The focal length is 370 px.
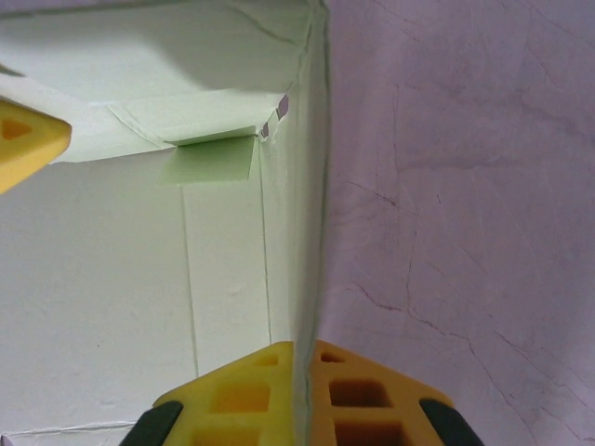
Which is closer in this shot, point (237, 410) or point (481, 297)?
point (237, 410)

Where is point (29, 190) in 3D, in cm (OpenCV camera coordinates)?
(-12.8, -1.7, 17.6)

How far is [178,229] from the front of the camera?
18.1 centimetres

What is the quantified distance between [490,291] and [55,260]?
22.2 centimetres

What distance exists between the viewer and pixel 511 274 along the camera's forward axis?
19.0cm

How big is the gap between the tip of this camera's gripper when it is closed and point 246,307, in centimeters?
9.7

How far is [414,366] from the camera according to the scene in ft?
0.632

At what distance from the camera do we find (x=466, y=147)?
0.183 meters

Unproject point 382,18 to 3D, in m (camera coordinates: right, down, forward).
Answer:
(0.043, -0.100, 0.175)

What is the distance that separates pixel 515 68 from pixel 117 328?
0.239 meters

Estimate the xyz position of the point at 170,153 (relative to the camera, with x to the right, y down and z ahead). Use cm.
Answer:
(-6.0, -3.4, 17.7)

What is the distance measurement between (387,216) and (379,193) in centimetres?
1.2

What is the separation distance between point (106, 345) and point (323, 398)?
0.526 ft

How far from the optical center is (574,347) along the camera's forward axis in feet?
0.641

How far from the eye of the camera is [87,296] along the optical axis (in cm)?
18.2

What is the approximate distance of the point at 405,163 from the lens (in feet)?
0.598

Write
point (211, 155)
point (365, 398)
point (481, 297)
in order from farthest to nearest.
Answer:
point (481, 297), point (211, 155), point (365, 398)

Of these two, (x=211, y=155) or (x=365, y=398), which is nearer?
(x=365, y=398)

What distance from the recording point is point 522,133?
0.183m

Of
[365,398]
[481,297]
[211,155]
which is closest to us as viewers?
[365,398]

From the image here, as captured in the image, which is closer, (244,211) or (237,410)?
(237,410)

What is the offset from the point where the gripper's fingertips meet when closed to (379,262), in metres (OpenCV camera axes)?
(0.043, -0.016, 0.094)

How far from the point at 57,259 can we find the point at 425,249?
18.5 centimetres

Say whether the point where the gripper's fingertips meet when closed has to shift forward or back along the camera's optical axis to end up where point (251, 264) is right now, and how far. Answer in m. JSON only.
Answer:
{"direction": "forward", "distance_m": 0.091}

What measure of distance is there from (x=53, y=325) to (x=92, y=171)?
8.1cm

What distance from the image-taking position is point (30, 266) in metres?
0.179

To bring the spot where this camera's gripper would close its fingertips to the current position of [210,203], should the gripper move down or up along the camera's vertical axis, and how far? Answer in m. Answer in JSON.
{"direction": "up", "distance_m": 0.045}
